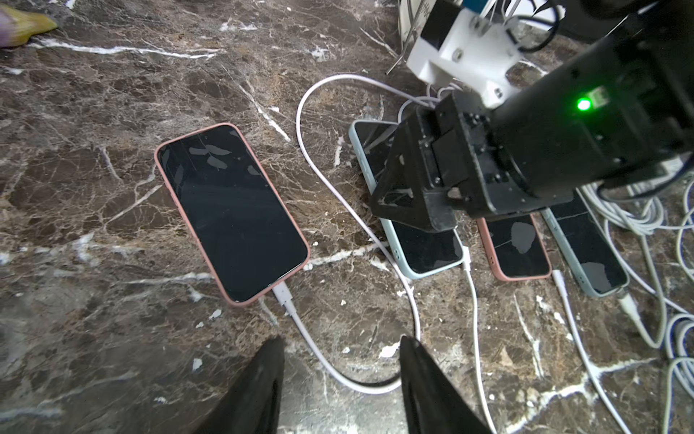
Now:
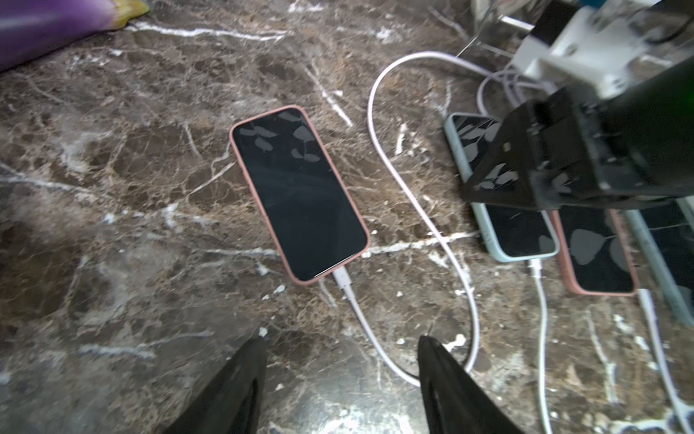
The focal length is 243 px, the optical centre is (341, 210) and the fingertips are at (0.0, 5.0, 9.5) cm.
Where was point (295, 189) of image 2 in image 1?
[230, 207]
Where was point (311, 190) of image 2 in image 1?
[247, 206]
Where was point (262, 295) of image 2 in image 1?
[196, 323]
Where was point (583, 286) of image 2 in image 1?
[507, 274]
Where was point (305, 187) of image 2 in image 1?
[241, 204]
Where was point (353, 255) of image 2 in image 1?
[294, 269]
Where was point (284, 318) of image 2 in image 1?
[221, 345]
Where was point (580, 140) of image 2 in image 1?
[468, 154]
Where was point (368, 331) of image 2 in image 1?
[312, 345]
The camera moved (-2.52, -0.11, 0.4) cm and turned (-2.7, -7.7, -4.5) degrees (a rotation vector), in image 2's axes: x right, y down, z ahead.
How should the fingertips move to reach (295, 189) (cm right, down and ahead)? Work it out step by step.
In image 1: (230, 207)
Lens distortion: small
Without the rotation = (230, 207) rotated by (2.7, 7.7, 4.5) degrees = (268, 189)
Shift in x = 268 − 295 = -27 px
Pixels from centre = 268 − 341 = -73 px
Depth = (focal length × move right − pixels from centre × move ahead) / shift = (243 × (-2.52) − (-73) × 0.4) / (-27) = (-612.36 − (-29.2)) / (-27) = -583.16 / (-27) = 21.6 cm
Right of the camera = (x − centre x) × depth / focal length = (295 − 341) × 21.6 / 243 = -4.1 cm
Down from the camera = (y − centre y) × depth / focal length = (189 − 210) × 21.6 / 243 = -1.9 cm
Offset = (right, down, depth) − fingertips = (-4.1, -1.9, 21.6) − (0.0, 5.0, 9.5) = (-4.1, -6.9, 12.1) cm
Between the fingers? no
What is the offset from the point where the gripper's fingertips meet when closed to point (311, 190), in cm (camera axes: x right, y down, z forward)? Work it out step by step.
In image 1: (247, 206)
Lens distortion: small
Without the rotation = (247, 206) rotated by (2.7, 7.7, 4.5) degrees = (284, 189)
Shift in x = 284 − 311 = -27 px
Pixels from centre = 284 − 341 = -57 px
Depth = (focal length × move right − pixels from centre × move ahead) / shift = (243 × (-2.52) − (-57) × 0.4) / (-27) = (-612.36 − (-22.8)) / (-27) = -589.56 / (-27) = 21.8 cm
Right of the camera = (x − centre x) × depth / focal length = (311 − 341) × 21.8 / 243 = -2.7 cm
Down from the camera = (y − centre y) × depth / focal length = (190 − 210) × 21.8 / 243 = -1.8 cm
Offset = (right, down, depth) − fingertips = (-2.7, -1.8, 21.8) − (0.0, 5.0, 9.5) = (-2.7, -6.8, 12.3) cm
Between the fingers? no
